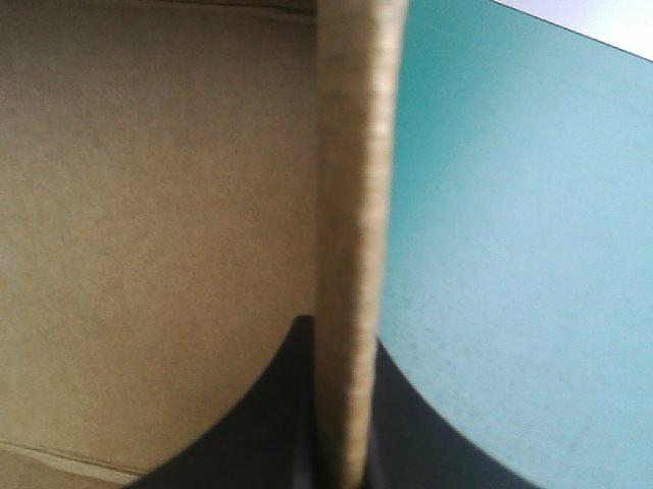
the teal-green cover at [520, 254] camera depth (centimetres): 34.8
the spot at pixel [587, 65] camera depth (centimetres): 40.8
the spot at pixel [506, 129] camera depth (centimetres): 38.8
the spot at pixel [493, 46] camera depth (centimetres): 42.3
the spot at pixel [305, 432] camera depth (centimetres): 7.3
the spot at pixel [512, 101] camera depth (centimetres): 39.8
